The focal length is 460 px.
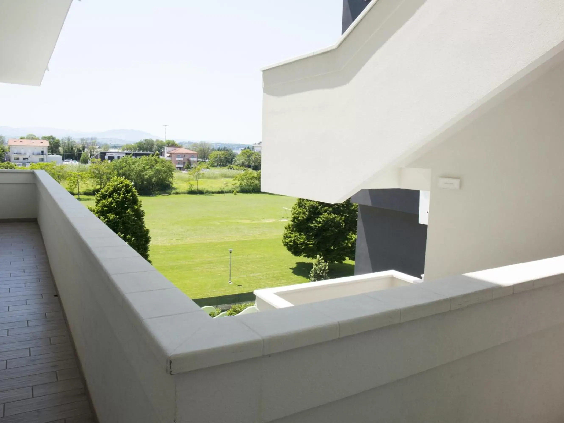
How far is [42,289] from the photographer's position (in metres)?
4.18

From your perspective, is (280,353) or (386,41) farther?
(386,41)

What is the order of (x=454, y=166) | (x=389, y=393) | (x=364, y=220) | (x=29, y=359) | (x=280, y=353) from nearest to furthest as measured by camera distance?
(x=280, y=353), (x=389, y=393), (x=29, y=359), (x=454, y=166), (x=364, y=220)

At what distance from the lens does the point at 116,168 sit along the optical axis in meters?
61.2

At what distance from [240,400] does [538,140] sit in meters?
3.44

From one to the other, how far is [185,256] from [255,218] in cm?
1526

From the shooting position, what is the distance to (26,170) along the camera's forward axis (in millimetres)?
7318

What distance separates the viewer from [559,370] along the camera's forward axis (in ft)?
7.69

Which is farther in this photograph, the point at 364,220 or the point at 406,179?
the point at 364,220

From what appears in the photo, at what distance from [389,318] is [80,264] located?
71.0 inches

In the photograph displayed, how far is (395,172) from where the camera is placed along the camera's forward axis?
5784 millimetres

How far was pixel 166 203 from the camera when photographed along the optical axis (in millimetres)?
60424

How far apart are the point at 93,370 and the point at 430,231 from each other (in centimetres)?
352

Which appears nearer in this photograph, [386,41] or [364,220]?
[386,41]

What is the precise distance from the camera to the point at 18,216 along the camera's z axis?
730 cm

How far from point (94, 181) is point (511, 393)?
211 ft

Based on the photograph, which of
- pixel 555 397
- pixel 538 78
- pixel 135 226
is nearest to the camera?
pixel 555 397

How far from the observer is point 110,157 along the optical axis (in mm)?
67553

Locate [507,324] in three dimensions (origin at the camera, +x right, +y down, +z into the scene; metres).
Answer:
(0.94, 0.47, 1.95)

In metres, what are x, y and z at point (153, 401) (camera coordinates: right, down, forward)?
(-0.35, 0.51, 1.23)

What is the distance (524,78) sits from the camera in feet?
11.3

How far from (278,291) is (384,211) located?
655cm

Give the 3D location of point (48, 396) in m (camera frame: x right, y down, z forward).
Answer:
(-1.23, 0.97, 2.41)
